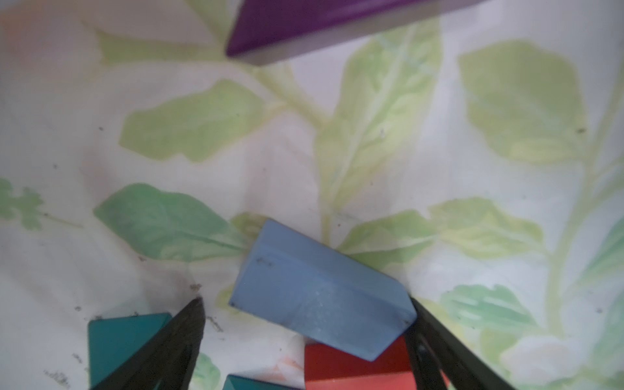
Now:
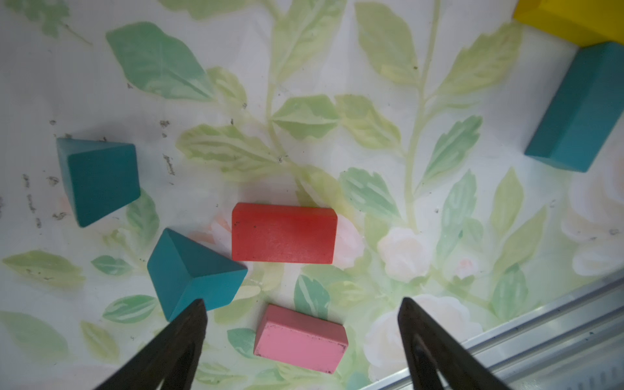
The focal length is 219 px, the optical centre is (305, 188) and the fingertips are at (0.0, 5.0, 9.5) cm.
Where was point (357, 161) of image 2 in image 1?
[467, 277]
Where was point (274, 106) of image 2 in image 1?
[333, 240]
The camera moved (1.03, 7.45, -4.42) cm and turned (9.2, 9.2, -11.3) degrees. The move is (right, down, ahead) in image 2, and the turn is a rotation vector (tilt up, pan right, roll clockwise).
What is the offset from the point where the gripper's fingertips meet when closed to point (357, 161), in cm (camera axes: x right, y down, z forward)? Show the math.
In image 1: (467, 277)
Lens distortion: small
Without the rotation = (467, 277) rotated by (-9.2, -9.2, 11.3) degrees = (407, 338)
Disparity in y = 338 - 161 = 177 px
Pixels from centre = 338 - 188 = 150 px
Depth = (focal length * move down - pixels from centre * move ahead) / disparity = (219 * 7.45 - 150 * (-4.42)) / 177 = (1631.55 - (-663)) / 177 = 2294.55 / 177 = 13.0 cm
Right of the camera = (x - centre x) * depth / focal length = (357 - 305) * 13.0 / 219 = 3.1 cm
Down from the camera = (y - centre y) * depth / focal length = (161 - 188) * 13.0 / 219 = -1.6 cm
Offset = (right, down, depth) - fingertips = (3.1, -1.6, 13.0) - (0.0, 5.0, 9.5) = (3.1, -6.6, 3.5) cm
Between the fingers? no
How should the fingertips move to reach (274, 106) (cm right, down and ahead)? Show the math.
In image 1: (333, 240)
Lens distortion: small
Without the rotation = (333, 240) rotated by (-9.2, -9.2, 11.3) degrees = (284, 280)
Disparity in y = 280 - 106 = 174 px
Pixels from centre = 280 - 188 = 92 px
Depth = (focal length * move down - pixels from centre * move ahead) / disparity = (219 * 7.45 - 92 * (-4.42)) / 174 = (1631.55 - (-406.64)) / 174 = 2038.19 / 174 = 11.7 cm
Right of the camera ~ -1.7 cm
Down from the camera ~ -4.1 cm
Offset = (right, down, depth) - fingertips = (-1.7, -4.1, 11.7) - (0.0, 5.0, 9.5) = (-1.7, -9.1, 2.2) cm
Between the fingers? no
